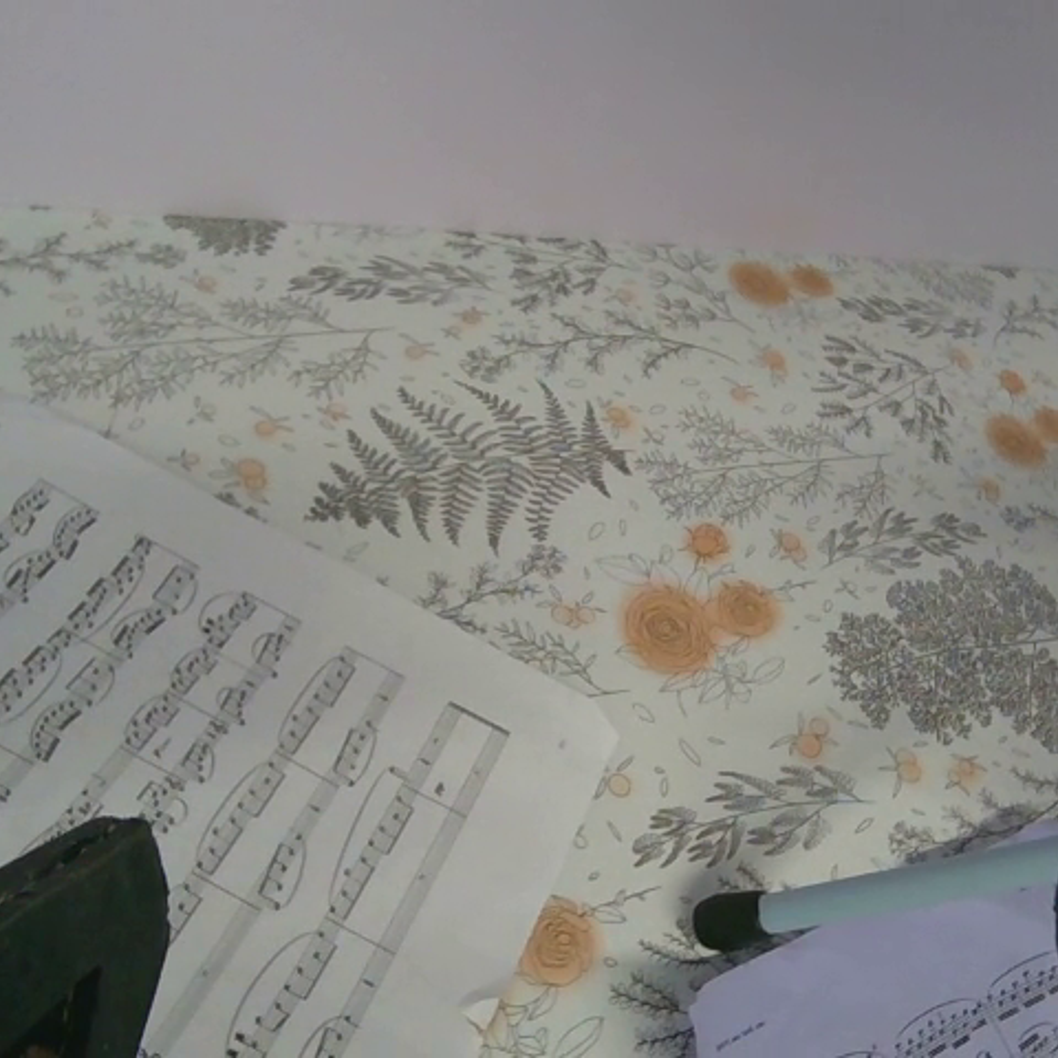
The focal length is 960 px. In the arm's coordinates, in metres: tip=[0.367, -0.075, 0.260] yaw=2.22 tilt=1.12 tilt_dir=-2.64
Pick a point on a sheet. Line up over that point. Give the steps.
Sheet: pixel (42, 649)
Going straight down, the gripper lands: below the image
Gap right in the image ≈ -0.143 m
Gap up in the image ≈ 0.144 m
Image right, in the arm's axes = (cos(yaw), sin(yaw)) = (cos(2.22), sin(2.22)) = (-0.605, 0.797)
Image up, in the arm's axes = (-sin(yaw), cos(yaw)) = (-0.797, -0.605)
Move = gap right × image right + gap up × image up = -0.143 × (-0.605, 0.797) + 0.144 × (-0.797, -0.605) = (-0.028, -0.201) m
Goal = tip + move = (0.367, -0.075) + (-0.028, -0.201) = (0.339, -0.276) m
Distance to move = √((-0.028)² + (-0.201)²) = 0.203 m
Lined up already (within 0.02 m)? 0.203 ≥ 0.02, so no
